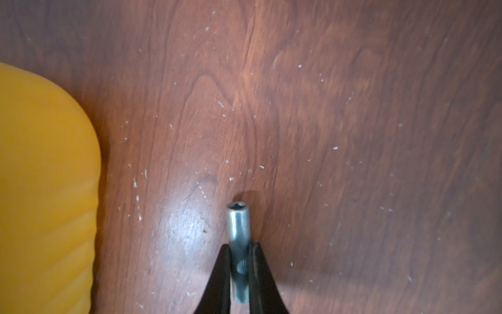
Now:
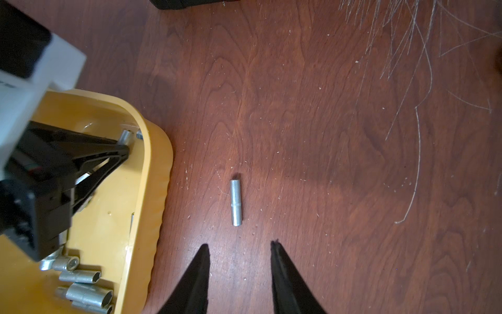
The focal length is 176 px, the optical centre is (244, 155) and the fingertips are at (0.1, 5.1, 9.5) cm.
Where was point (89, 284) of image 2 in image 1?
out of view
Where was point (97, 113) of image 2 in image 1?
out of view
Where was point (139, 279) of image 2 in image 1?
out of view
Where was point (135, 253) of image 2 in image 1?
out of view
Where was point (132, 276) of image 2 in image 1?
out of view
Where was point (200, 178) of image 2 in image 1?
[166, 199]
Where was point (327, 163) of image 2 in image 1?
[446, 176]
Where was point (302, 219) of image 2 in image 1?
[376, 284]
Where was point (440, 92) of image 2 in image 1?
out of view
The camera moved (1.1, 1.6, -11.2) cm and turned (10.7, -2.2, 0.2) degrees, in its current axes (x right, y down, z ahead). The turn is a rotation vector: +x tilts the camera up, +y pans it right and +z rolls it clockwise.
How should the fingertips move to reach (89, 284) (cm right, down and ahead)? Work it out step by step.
Match in image 1: out of view, so can't triangulate
Depth by eye ≈ 20.5 cm
Right of the camera ≈ -18.1 cm
Down from the camera ≈ 14.1 cm
Offset = (right, down, depth) - fingertips = (-18.1, 14.1, 20.5) - (0.1, 5.1, 9.5) = (-18.2, 9.0, 11.0) cm
Between the fingers? no
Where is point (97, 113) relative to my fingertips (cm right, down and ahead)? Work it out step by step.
Match in image 1: out of view, so can't triangulate
Depth by eye ≈ 21.2 cm
Right of the camera ≈ -17.7 cm
Down from the camera ≈ -4.7 cm
Offset = (right, down, depth) - fingertips = (-17.7, -4.7, 21.2) - (0.1, 5.1, 9.5) = (-17.8, -9.8, 11.7) cm
Between the fingers? no
